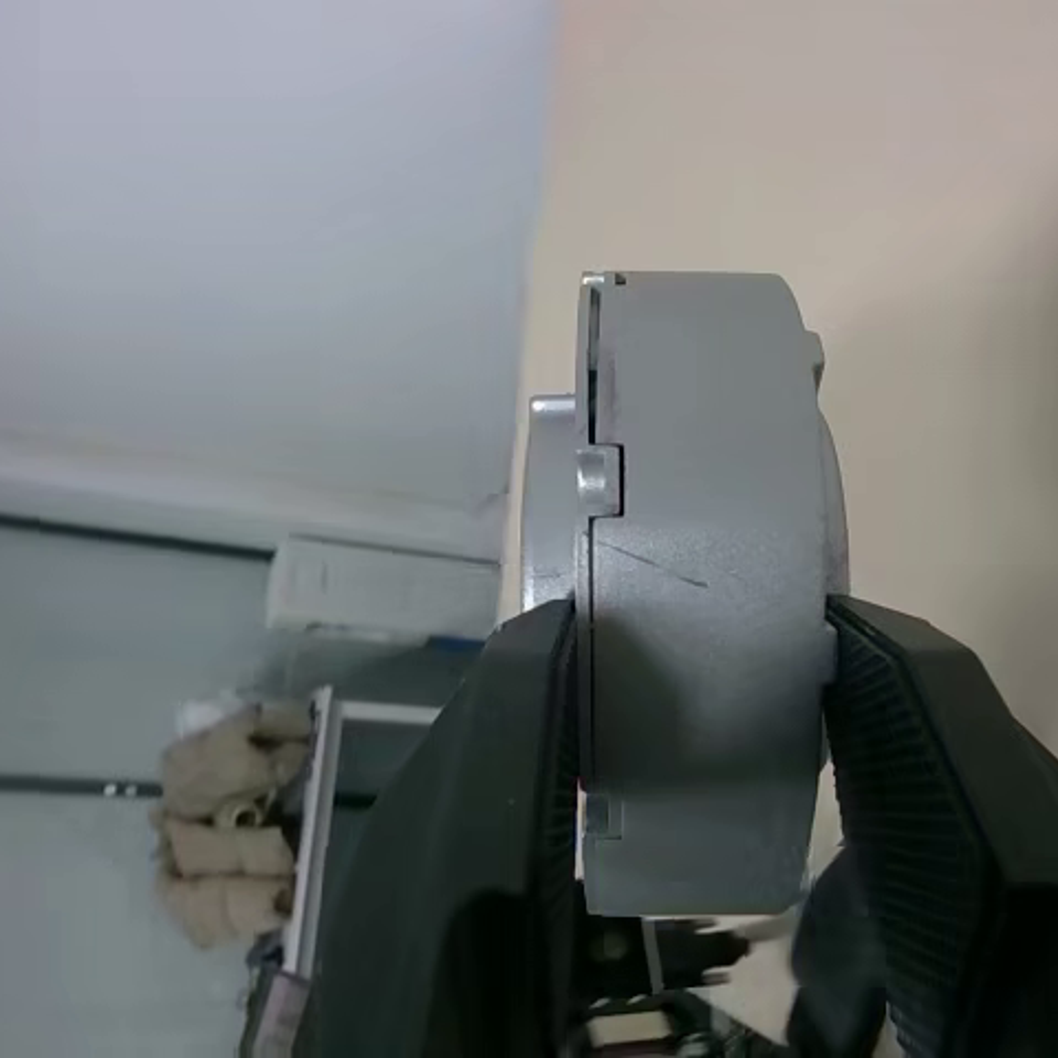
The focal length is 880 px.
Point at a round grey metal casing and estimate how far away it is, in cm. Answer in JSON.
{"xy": [684, 497], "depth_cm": 9.0}
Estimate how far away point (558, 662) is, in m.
0.08
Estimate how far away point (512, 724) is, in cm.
7.0
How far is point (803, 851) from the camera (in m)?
0.10
